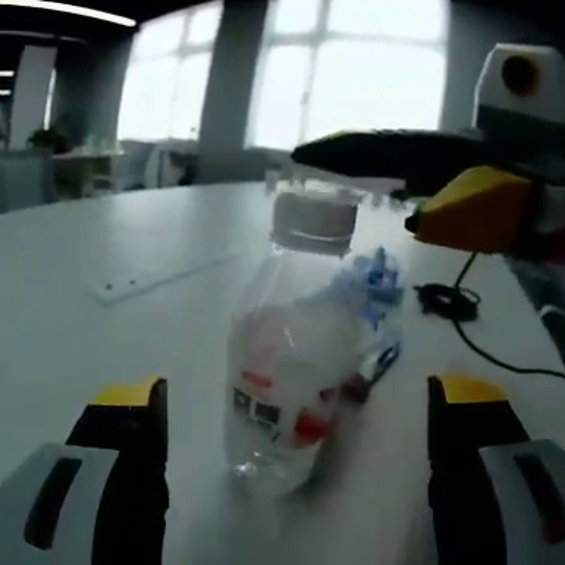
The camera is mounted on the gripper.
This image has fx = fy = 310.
### How broad is the bottle at <294, 341>? I need it in mm.
roughly 54 millimetres

### What is the true length of the white cap at <313, 220>, not its size in pixels? I need it in mm.
roughly 30 millimetres

### Tell me if the white cap at <313, 220> is wider than 9.4 millimetres.
yes

### Could you work out the distance between the white cap at <313, 220> and the bottle at <294, 341>? I need it in mm.
roughly 46 millimetres

